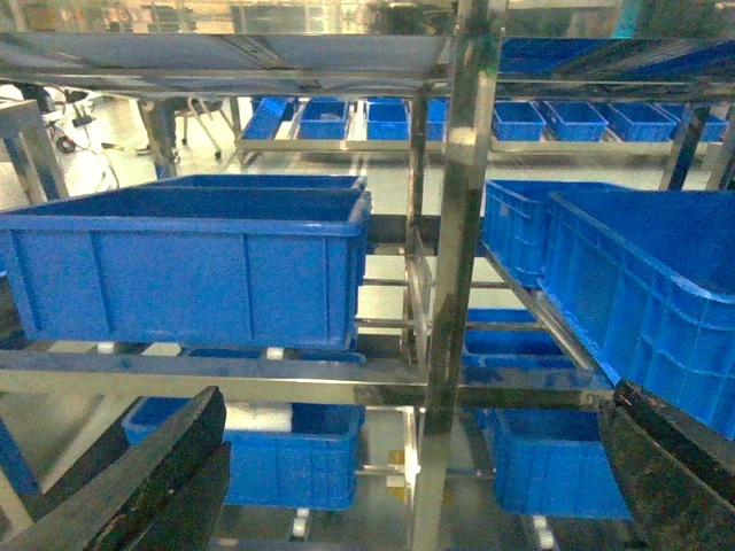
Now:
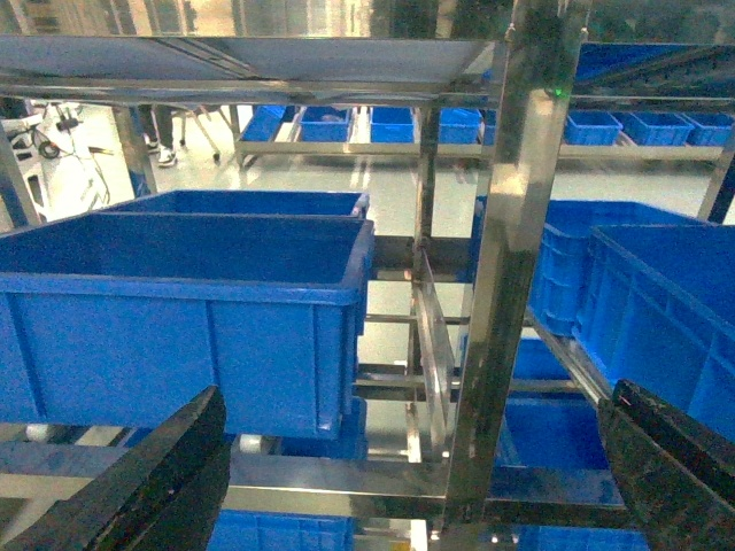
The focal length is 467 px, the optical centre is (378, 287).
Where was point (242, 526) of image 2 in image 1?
[262, 447]
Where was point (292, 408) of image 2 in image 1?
[308, 322]
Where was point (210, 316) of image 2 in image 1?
[246, 247]
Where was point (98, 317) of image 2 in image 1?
[159, 250]
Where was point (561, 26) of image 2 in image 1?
[489, 27]
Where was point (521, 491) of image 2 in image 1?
[486, 380]
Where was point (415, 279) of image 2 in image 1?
[408, 253]
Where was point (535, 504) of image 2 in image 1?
[495, 389]
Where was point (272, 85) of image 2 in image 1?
[289, 74]
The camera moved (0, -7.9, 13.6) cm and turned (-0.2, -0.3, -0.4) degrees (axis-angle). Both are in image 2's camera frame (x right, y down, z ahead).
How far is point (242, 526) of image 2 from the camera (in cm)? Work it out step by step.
In image 1: (262, 447)
Lens distortion: small
With the camera's turn undone = (262, 447) rotated by (0.2, 0.3, 0.4) degrees = (264, 444)
Disparity in y = 444 − 526 = -82 px
Pixels from centre = 444 − 287 = 157 px
Depth = (focal length × move down − pixels from centre × move ahead) ÷ disparity = (467 × (-7.9) − 157 × 13.6) ÷ (-82) = (-3689.3 − 2135.2) ÷ (-82) = -5824.5 ÷ (-82) = 71.0 cm
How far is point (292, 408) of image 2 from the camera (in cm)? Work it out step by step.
In image 1: (308, 322)
Lens distortion: small
With the camera's turn undone = (308, 322) rotated by (0.2, 0.3, 0.4) degrees = (310, 320)
Disparity in y = 320 − 408 = -88 px
Pixels from centre = 320 − 287 = 33 px
Depth = (focal length × move down − pixels from centre × move ahead) ÷ disparity = (467 × (-7.9) − 33 × 13.6) ÷ (-88) = (-3689.3 − 448.8) ÷ (-88) = -4138.1 ÷ (-88) = 47.0 cm
